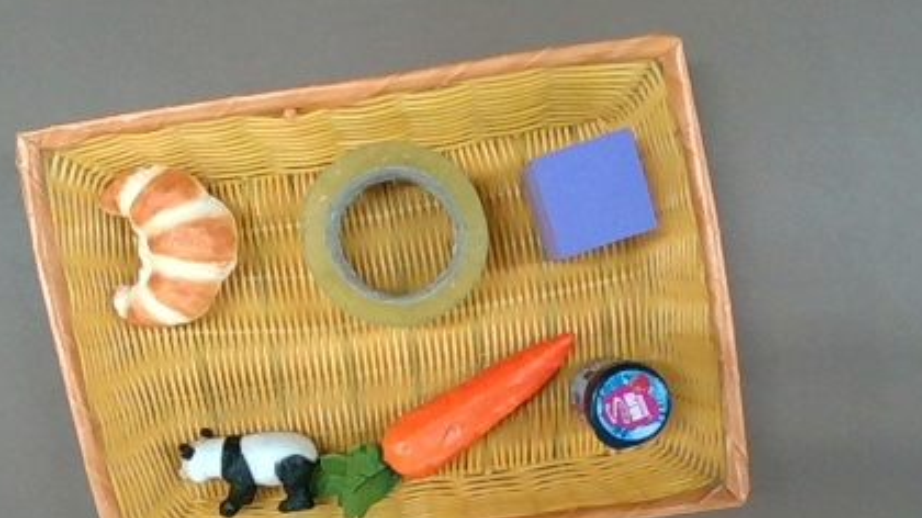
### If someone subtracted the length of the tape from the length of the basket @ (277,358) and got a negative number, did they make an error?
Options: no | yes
yes

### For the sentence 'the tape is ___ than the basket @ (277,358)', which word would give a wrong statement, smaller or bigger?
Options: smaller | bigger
bigger

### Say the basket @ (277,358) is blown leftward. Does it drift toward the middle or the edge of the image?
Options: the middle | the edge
the edge

